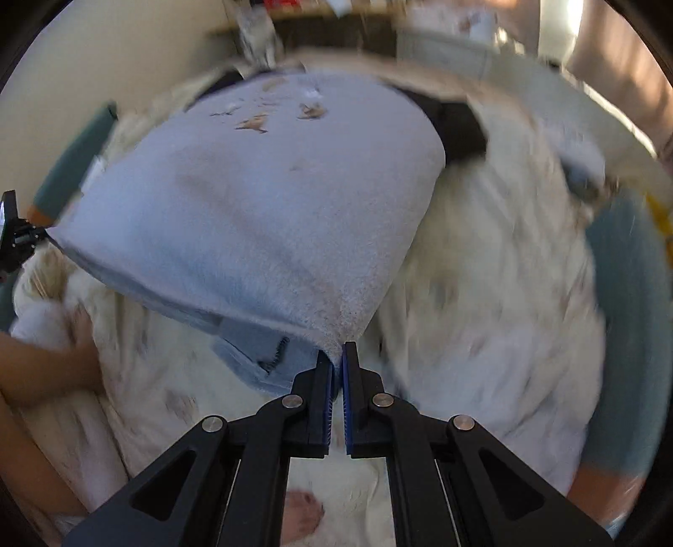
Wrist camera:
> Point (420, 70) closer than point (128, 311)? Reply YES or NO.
NO.
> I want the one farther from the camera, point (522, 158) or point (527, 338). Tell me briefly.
Point (522, 158) is deeper.
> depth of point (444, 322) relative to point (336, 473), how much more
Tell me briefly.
Estimated 6.3 centimeters.
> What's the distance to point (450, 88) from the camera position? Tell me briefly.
Roughly 54.9 centimeters.
